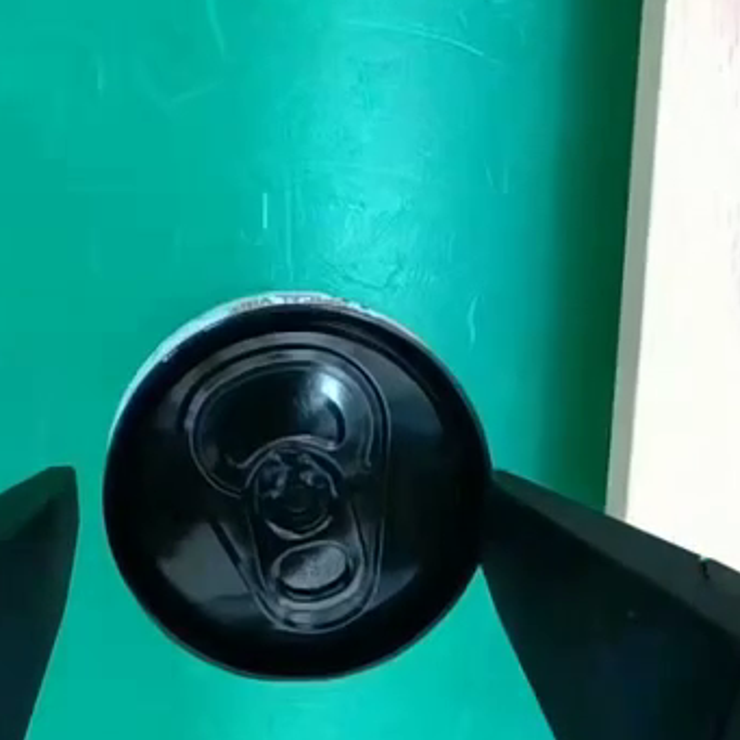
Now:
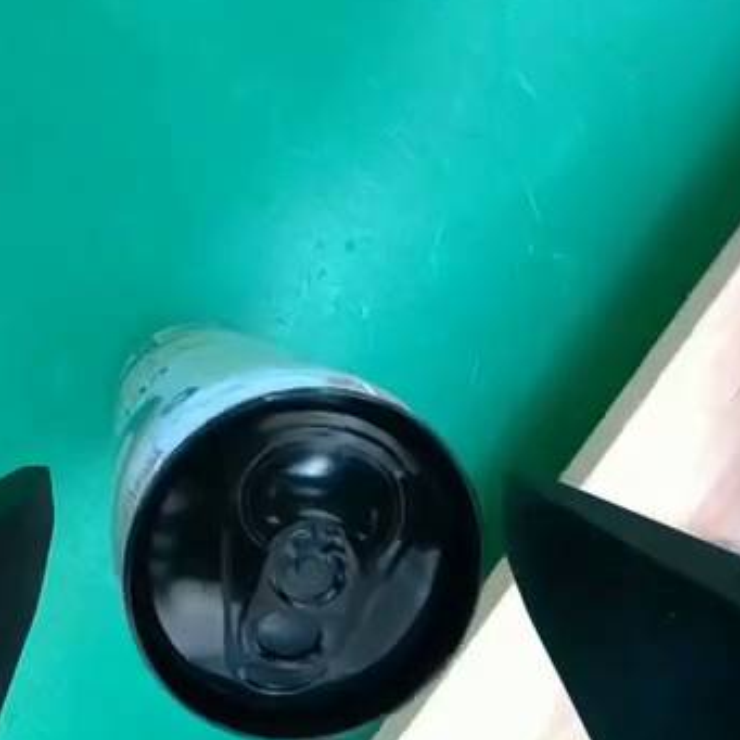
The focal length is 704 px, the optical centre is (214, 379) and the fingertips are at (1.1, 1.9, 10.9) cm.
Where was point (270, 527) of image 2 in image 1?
[239, 465]
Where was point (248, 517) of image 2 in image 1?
[208, 463]
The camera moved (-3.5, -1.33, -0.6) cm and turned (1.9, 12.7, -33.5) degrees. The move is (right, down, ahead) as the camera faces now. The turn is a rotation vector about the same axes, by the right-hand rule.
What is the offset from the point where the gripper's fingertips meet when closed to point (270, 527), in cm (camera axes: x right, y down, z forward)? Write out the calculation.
In image 1: (239, 465)
Lens distortion: small
With the camera's turn undone = (239, 465) rotated by (-1.9, -12.7, 33.5) degrees = (30, 444)
Parallax in x = 30 - 270 = -240 px
Pixels from centre = 30 - 214 = -184 px
Depth = (focal length · move right - pixels from centre · move ahead) / parallax = (704 · (-3.5) - (-184) · (-0.6)) / (-240) = (-2464 - 110.4) / (-240) = -2574.4 / (-240) = 10.7 cm
Right of the camera = (x - centre x) · depth / focal length = (270 - 214) · 10.7 / 704 = 0.9 cm
Down from the camera = (y - centre y) · depth / focal length = (527 - 379) · 10.7 / 704 = 2.2 cm
From the fingertips = (right, down, depth) - fingertips = (0.9, 2.2, 10.7) - (1.1, 1.9, 10.9) = (-0.2, 0.3, -0.2) cm
Is that point where the fingertips would close? yes
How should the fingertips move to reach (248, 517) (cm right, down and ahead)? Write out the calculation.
In image 1: (208, 463)
Lens distortion: small
With the camera's turn undone = (208, 463) rotated by (-1.9, -12.7, 33.5) degrees = (3, 425)
Parallax in x = 3 - 248 = -245 px
Pixels from centre = 3 - 214 = -211 px
Depth = (focal length · move right - pixels from centre · move ahead) / parallax = (704 · (-3.5) - (-211) · (-0.6)) / (-245) = (-2464 - 126.6) / (-245) = -2590.6 / (-245) = 10.6 cm
Right of the camera = (x - centre x) · depth / focal length = (248 - 214) · 10.6 / 704 = 0.5 cm
Down from the camera = (y - centre y) · depth / focal length = (517 - 379) · 10.6 / 704 = 2.1 cm
From the fingertips = (right, down, depth) - fingertips = (0.5, 2.1, 10.6) - (1.1, 1.9, 10.9) = (-0.6, 0.2, -0.3) cm
Is that point where the fingertips would close? yes
